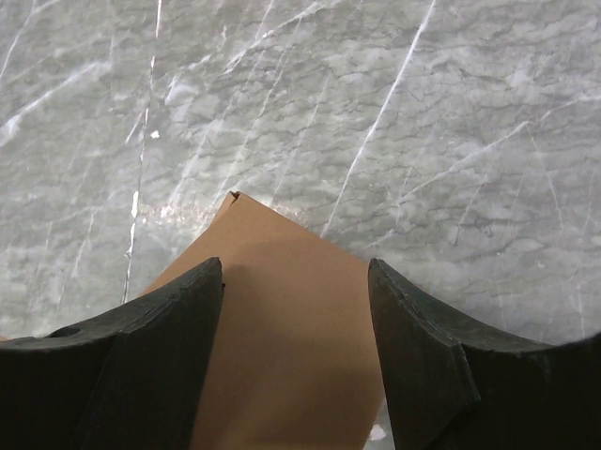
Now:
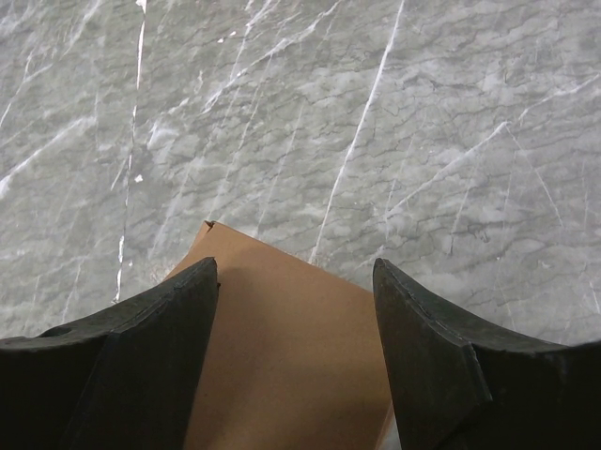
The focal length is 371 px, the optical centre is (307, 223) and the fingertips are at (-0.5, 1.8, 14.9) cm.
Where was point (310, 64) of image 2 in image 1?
[339, 34]
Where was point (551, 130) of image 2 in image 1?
[569, 135]
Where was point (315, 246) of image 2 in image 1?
[328, 222]
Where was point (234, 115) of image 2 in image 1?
[257, 80]
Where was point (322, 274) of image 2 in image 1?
[332, 250]
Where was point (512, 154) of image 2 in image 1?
[528, 154]
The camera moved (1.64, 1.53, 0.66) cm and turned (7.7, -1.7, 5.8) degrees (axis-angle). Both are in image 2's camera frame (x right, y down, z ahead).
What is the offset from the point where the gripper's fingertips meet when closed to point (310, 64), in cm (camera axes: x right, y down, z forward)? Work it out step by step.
In image 1: (339, 34)
Lens distortion: small
Without the rotation = (339, 34) rotated by (-7.7, 1.7, -5.8) degrees = (332, 90)
Parallax in y = 90 - 64 = 26 px
Pixels from centre = 90 - 223 = -133 px
Depth = (focal length × move down - pixels from centre × move ahead) / parallax = (371 × 1.53 - (-133) × 0.66) / 26 = (567.63 - (-87.78)) / 26 = 655.41 / 26 = 25.2 cm
Right of the camera = (x - centre x) × depth / focal length = (310 - 307) × 25.2 / 371 = 0.2 cm
Down from the camera = (y - centre y) × depth / focal length = (64 - 223) × 25.2 / 371 = -10.8 cm
From the fingertips = (right, down, depth) - fingertips = (0.2, -10.8, 25.2) - (-0.5, 1.8, 14.9) = (0.7, -12.6, 10.3) cm
Between the fingers? no
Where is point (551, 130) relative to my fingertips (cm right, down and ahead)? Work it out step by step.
In image 1: (569, 135)
Lens distortion: small
Without the rotation = (569, 135) rotated by (-7.7, 1.7, -5.8) degrees = (571, 159)
Parallax in y = 159 - 130 = 29 px
Pixels from centre = 159 - 223 = -64 px
Depth = (focal length × move down - pixels from centre × move ahead) / parallax = (371 × 1.53 - (-64) × 0.66) / 29 = (567.63 - (-42.24)) / 29 = 609.87 / 29 = 21.0 cm
Right of the camera ≈ 14.0 cm
Down from the camera ≈ -5.3 cm
From the fingertips = (right, down, depth) - fingertips = (14.0, -5.3, 21.0) - (-0.5, 1.8, 14.9) = (14.5, -7.1, 6.1) cm
Between the fingers? no
